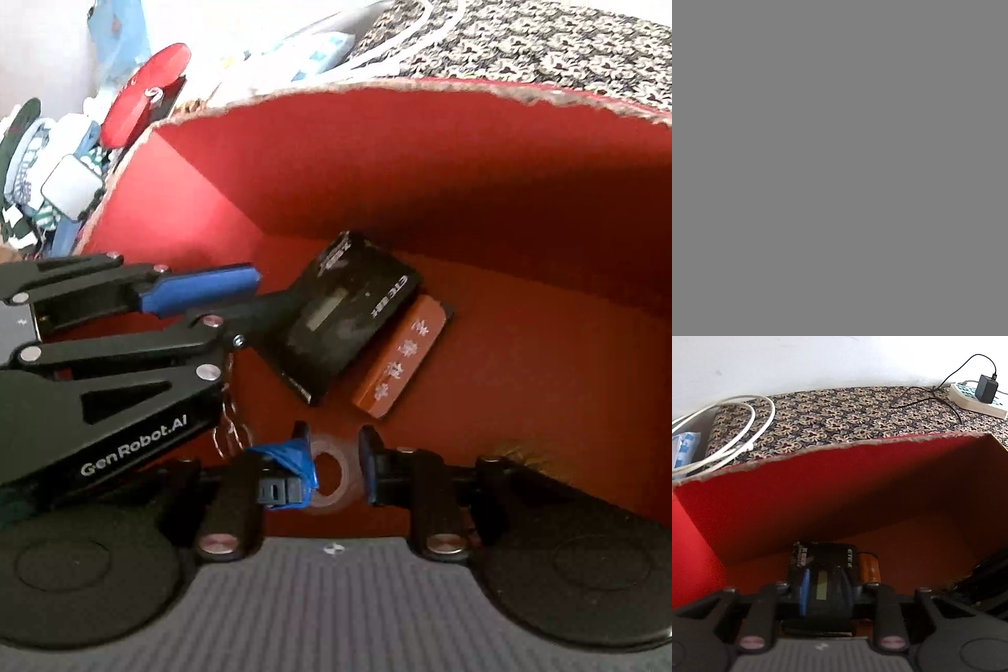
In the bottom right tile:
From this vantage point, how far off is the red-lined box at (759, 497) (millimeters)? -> 170 millimeters
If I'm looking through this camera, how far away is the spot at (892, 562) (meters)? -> 0.245 meters
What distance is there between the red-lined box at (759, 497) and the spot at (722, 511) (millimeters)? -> 31 millimeters
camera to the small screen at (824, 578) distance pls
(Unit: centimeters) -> 20.7 centimeters
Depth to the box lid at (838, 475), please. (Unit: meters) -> 0.181 meters
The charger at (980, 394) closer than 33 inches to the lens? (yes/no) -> yes
